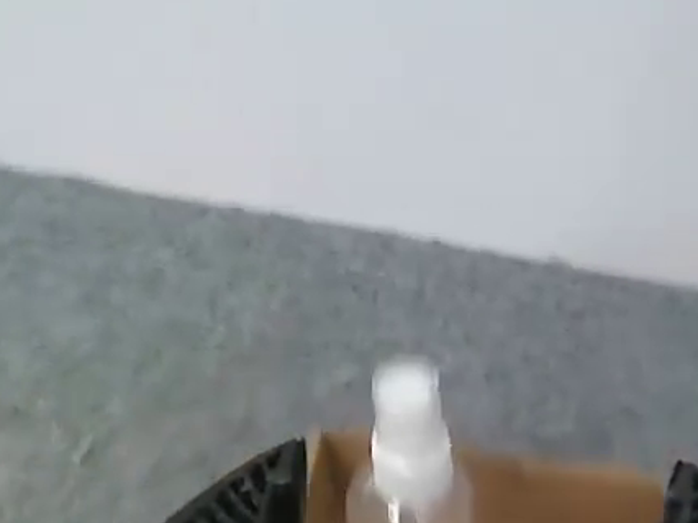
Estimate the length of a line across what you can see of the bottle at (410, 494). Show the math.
Physical span ≈ 3.9 cm
Endpoints: (348, 494), (471, 494)
Span in the image = 471 - 348 = 123 px
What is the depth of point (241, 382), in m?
0.371
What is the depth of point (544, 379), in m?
0.376
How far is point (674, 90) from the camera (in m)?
0.339
